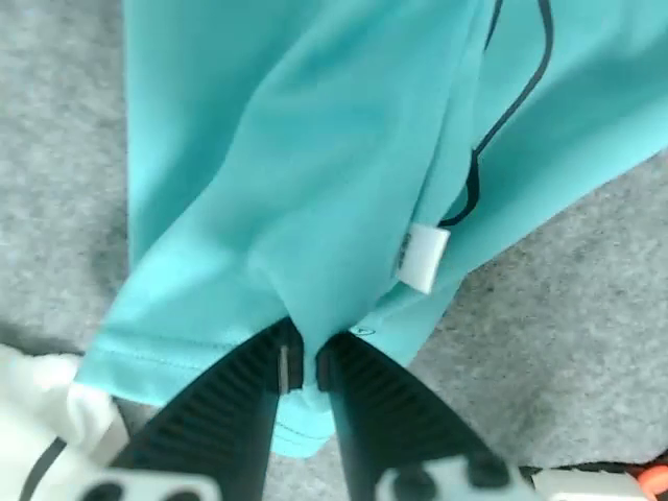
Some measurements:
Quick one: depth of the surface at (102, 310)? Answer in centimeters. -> 18.6 centimeters
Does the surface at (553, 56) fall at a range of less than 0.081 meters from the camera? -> No
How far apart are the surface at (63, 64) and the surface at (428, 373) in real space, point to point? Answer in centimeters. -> 18.1 centimeters
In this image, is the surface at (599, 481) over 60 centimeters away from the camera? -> No
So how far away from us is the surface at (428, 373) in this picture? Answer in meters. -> 0.211 meters
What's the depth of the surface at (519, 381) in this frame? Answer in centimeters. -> 21.6 centimeters
